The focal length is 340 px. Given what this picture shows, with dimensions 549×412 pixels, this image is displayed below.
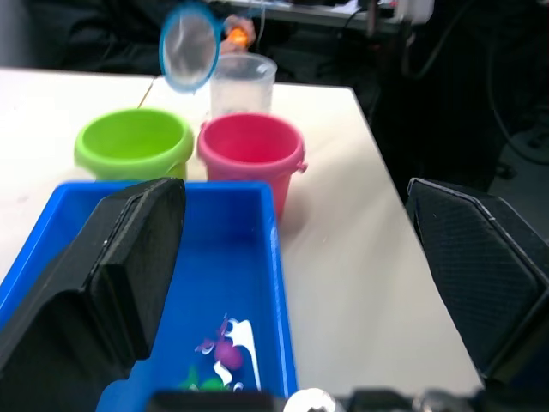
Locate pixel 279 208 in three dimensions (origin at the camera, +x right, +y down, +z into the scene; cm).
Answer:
(0.7, 0.5, 37.6)

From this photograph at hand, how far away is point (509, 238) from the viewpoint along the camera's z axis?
0.062m

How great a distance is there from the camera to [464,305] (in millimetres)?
73

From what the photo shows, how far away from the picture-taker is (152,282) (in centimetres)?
7.0

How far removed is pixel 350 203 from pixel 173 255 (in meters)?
0.359

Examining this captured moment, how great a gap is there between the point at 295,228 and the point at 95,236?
32.7 centimetres

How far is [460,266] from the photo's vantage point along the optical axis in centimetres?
7.5

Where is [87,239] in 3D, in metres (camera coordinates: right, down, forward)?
(-0.034, 0.007, 0.061)

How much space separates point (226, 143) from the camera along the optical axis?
1.261 ft

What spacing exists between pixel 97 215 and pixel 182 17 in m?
0.323

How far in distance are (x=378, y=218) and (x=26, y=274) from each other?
348mm

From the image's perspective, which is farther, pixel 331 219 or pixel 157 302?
pixel 331 219

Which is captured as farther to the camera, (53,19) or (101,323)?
(53,19)

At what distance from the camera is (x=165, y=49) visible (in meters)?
0.339

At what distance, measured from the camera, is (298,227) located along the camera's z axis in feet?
1.262

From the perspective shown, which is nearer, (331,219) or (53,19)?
(331,219)

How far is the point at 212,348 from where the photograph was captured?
0.254 meters

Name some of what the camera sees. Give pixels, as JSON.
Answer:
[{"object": "tub", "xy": [258, 249]}, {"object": "buckets", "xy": [253, 150]}]
